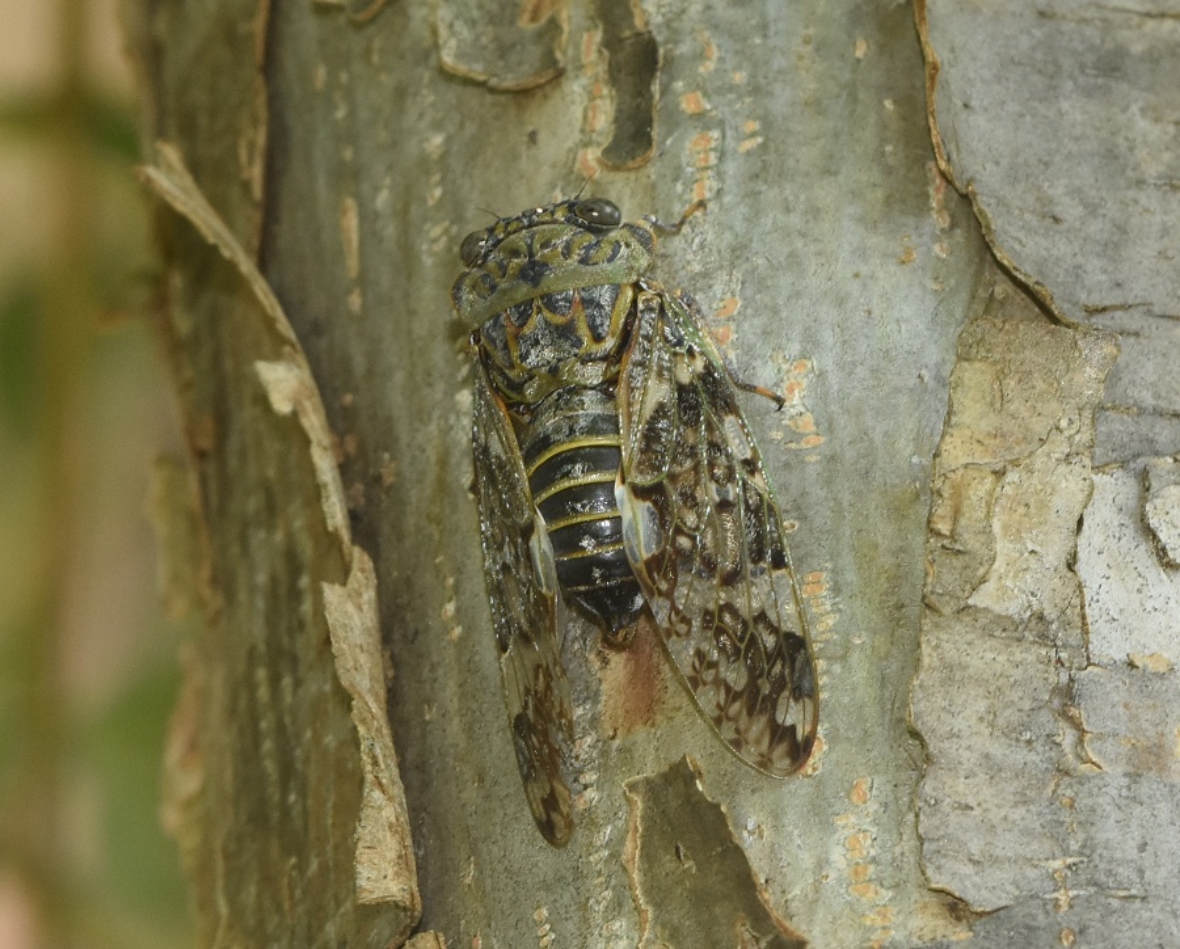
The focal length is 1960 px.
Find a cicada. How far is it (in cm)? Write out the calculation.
Position in the image: (624, 492)
Endpoints: (540, 209), (750, 764)
Apparent span = √((750 − 540)² + (764 − 209)²) = 593 px
Physical span ≈ 3.4 cm
Distance = focal length × physical span / apparent span = 1960 × 3.4 / 593 = 11.2 cm
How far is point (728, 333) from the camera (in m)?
0.105
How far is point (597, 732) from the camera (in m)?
0.102
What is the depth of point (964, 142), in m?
0.105
